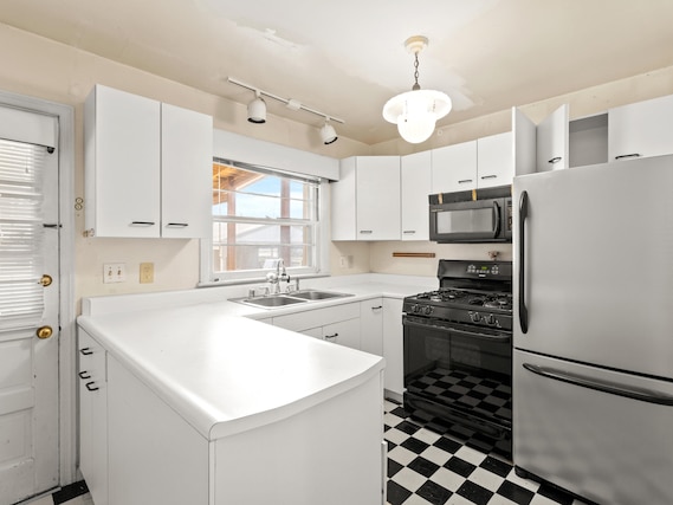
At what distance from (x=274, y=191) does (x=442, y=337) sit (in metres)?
1.78

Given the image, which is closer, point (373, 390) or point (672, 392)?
point (373, 390)

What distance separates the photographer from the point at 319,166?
312 centimetres

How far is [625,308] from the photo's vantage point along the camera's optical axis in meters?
1.59

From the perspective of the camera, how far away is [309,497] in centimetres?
89

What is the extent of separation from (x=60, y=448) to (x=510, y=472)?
2.41 metres

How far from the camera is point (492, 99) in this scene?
263 cm

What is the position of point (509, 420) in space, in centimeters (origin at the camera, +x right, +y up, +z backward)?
(99, -96, -203)

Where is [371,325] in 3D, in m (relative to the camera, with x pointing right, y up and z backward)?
(0.28, -0.58, -2.77)

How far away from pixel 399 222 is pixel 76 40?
248 centimetres

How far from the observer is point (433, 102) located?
1.65 metres

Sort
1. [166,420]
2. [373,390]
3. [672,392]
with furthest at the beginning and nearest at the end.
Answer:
[672,392] → [373,390] → [166,420]

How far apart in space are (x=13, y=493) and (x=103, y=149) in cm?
174

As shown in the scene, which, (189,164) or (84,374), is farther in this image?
(189,164)

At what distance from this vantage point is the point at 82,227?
6.25ft

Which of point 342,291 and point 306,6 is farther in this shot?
point 342,291

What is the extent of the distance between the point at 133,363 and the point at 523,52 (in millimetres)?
2431

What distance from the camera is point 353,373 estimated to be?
40.5 inches

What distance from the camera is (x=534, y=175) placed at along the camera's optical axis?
1.88 meters

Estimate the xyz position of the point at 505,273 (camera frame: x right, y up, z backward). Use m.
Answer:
(1.27, -0.16, -2.65)

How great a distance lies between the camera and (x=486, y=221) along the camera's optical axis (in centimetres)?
251

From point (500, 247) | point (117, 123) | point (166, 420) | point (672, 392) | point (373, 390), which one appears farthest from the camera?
point (500, 247)

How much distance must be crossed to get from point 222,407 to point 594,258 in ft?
5.71
